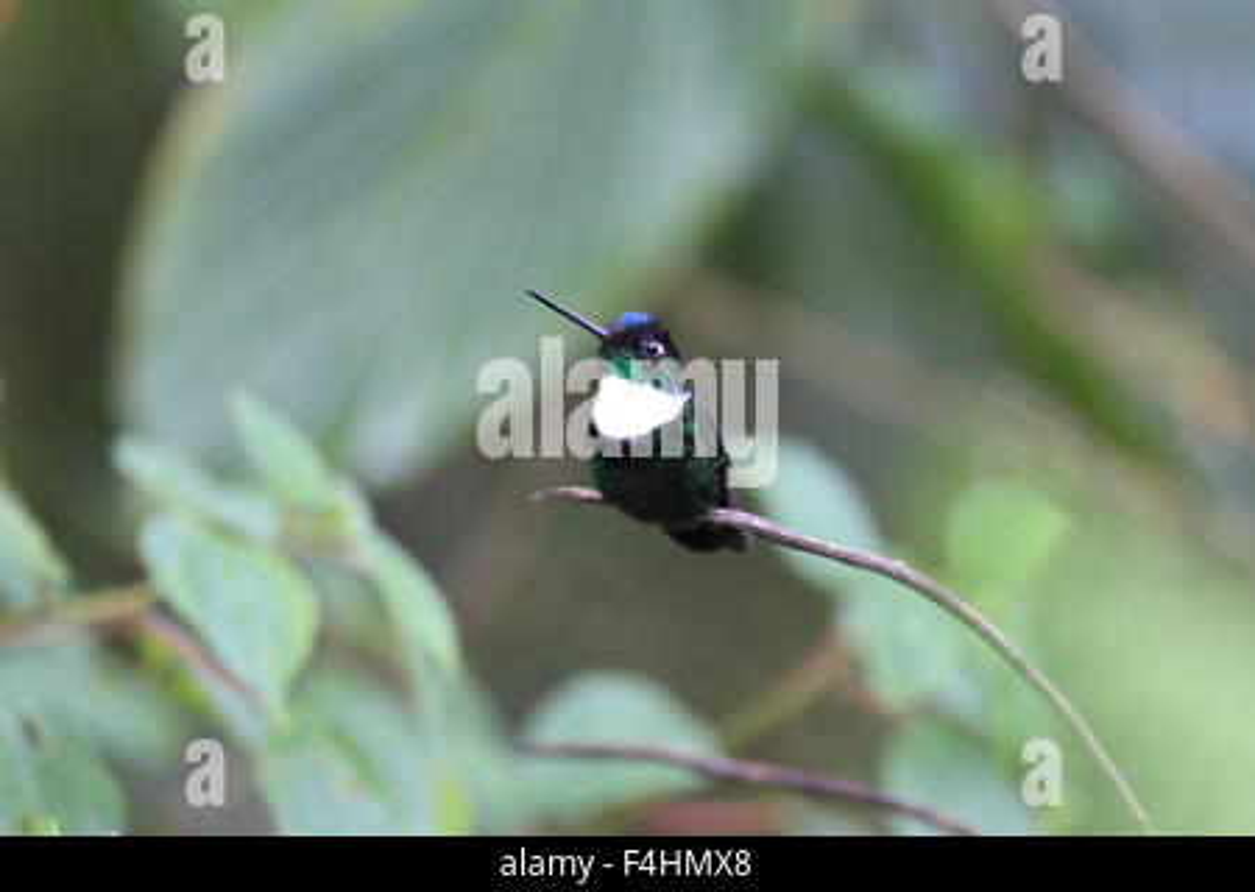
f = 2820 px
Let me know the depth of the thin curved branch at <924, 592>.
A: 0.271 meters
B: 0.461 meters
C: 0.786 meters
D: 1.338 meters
C
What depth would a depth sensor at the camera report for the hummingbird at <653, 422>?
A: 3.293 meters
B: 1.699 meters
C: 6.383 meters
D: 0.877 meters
D
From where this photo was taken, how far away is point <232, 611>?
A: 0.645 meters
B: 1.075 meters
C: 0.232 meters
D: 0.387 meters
B
